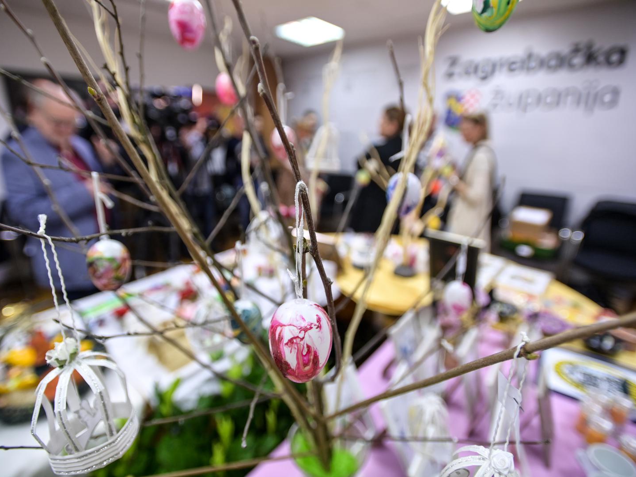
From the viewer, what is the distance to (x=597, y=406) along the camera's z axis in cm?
78

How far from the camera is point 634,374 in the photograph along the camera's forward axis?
0.96m

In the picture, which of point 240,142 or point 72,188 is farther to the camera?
point 240,142

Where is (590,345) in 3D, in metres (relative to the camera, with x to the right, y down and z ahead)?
(0.83, 0.33, 1.07)

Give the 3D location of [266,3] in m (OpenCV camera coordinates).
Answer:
(-0.47, -2.12, 3.03)

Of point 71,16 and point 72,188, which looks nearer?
point 72,188

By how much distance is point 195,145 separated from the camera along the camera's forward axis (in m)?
3.50

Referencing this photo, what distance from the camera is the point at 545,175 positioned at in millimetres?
3516

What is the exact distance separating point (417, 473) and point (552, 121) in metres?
3.82

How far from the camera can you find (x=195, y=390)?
0.97 meters

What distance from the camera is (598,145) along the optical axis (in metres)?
3.17

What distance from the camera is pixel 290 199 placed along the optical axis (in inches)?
82.7

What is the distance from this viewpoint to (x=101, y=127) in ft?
9.52

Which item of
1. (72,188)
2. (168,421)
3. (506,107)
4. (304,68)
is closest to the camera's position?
(168,421)

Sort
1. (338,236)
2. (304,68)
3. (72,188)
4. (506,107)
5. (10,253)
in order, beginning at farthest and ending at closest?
(304,68) → (506,107) → (10,253) → (72,188) → (338,236)

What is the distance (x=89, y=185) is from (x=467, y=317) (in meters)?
1.67

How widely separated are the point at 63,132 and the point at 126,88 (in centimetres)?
141

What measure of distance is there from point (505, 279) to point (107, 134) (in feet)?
9.95

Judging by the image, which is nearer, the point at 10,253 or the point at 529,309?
the point at 529,309

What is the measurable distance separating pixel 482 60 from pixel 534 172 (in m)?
1.31

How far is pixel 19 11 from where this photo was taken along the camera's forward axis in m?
3.08

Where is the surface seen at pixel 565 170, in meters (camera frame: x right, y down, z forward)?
(2.41, -0.67, 3.39)

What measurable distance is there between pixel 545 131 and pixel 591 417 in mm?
3443
